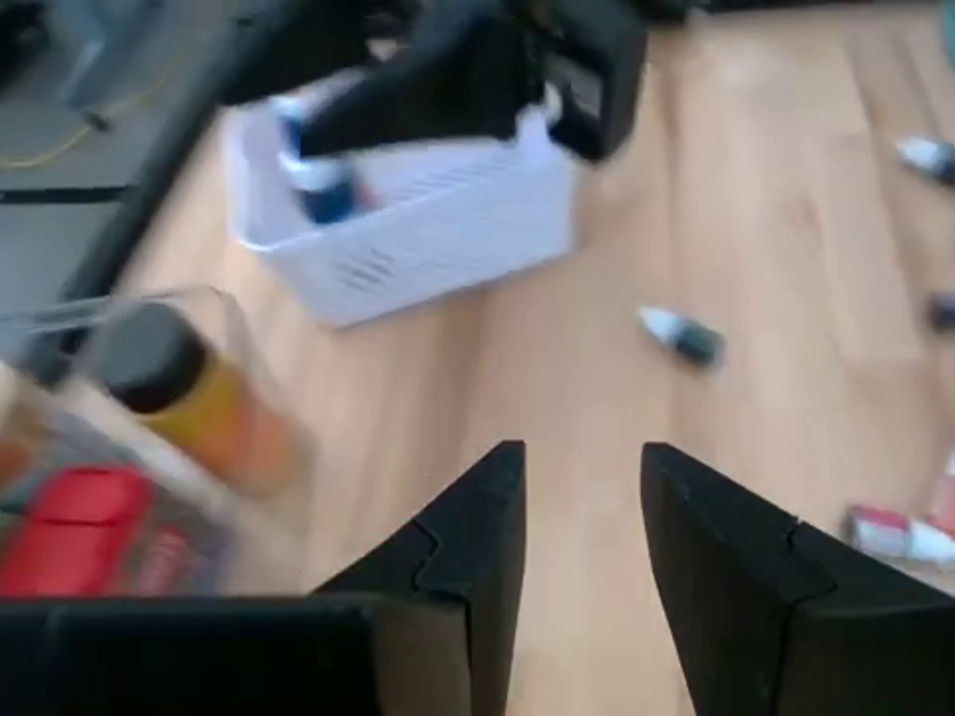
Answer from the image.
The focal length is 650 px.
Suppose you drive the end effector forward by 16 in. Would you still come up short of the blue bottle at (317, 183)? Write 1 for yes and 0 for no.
0
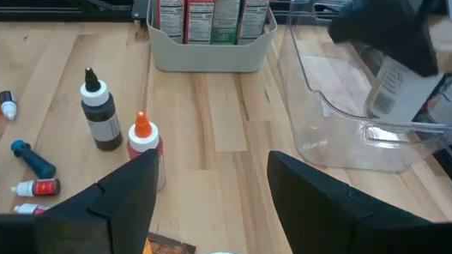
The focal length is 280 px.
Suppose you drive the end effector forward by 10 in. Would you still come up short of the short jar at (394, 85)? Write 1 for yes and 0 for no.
0
